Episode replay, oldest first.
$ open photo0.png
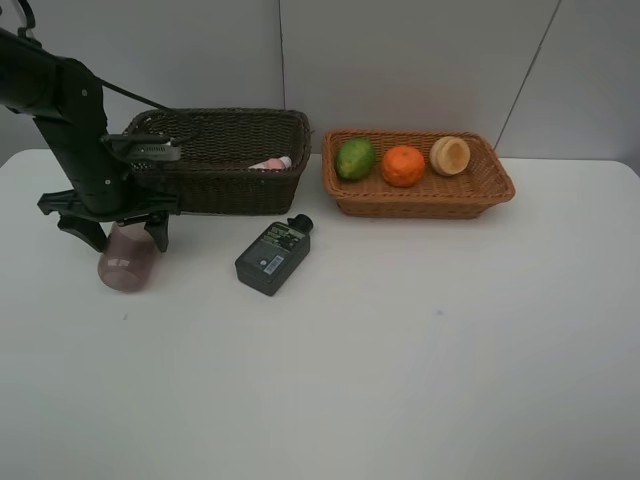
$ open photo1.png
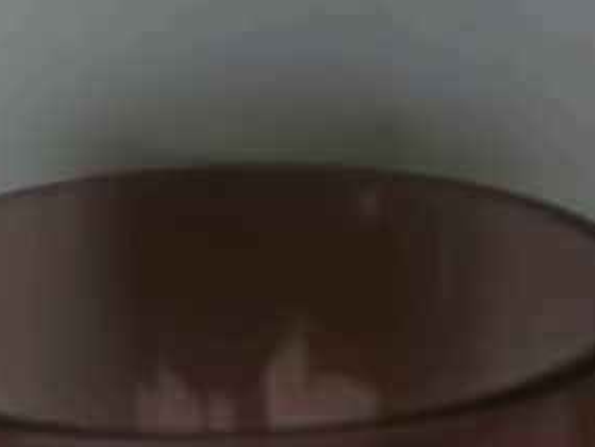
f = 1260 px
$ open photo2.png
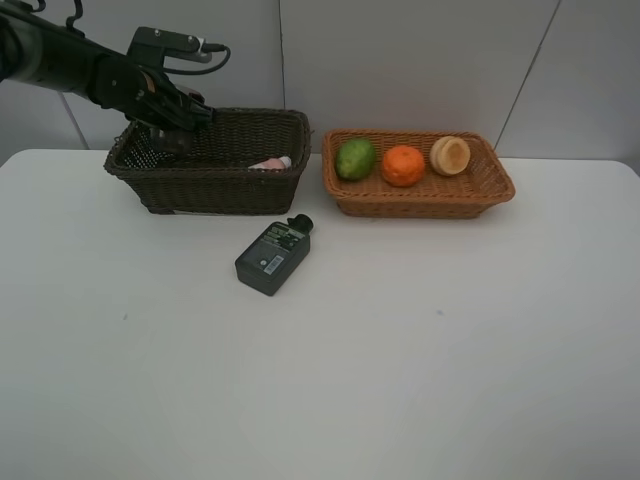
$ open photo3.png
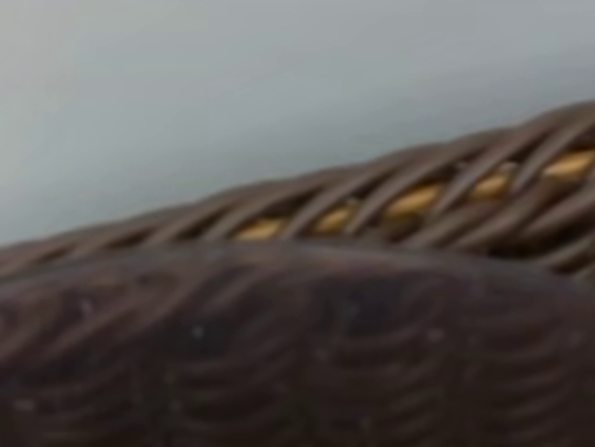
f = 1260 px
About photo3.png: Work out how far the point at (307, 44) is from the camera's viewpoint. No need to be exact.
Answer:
That's 289 mm.
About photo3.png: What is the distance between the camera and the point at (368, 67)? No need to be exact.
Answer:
The point at (368, 67) sits about 293 mm away.
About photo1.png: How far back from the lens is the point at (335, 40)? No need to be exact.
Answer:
About 136 mm from the camera.
